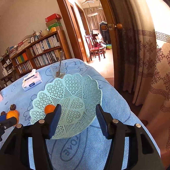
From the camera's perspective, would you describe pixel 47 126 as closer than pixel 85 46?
Yes

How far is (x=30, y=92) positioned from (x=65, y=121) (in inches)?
11.68

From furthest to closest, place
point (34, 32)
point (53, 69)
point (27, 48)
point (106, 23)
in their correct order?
1. point (106, 23)
2. point (27, 48)
3. point (34, 32)
4. point (53, 69)

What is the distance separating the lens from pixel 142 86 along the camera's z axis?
69.9 centimetres

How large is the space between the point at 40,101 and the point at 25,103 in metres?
0.14

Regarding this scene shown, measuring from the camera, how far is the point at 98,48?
2.68m

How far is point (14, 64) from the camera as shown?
1501 millimetres

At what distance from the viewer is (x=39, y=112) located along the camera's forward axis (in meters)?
0.21

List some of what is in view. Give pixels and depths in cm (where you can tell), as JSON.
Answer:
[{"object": "orange", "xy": [49, 109], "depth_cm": 21.6}, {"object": "basket", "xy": [68, 78], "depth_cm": 28.5}, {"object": "patterned curtain", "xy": [163, 65]}]

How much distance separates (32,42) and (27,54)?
1.283 ft

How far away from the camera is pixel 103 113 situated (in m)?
0.09

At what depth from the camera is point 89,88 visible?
244 millimetres

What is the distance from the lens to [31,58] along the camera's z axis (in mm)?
1343

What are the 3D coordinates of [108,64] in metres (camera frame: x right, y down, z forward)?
(0.700, -0.599, 2.301)

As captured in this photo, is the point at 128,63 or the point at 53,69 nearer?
the point at 53,69

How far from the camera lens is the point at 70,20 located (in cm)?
101.6

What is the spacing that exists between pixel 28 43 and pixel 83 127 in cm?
168.8

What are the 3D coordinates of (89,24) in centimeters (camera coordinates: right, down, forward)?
(36.6, -364.8, 390.9)
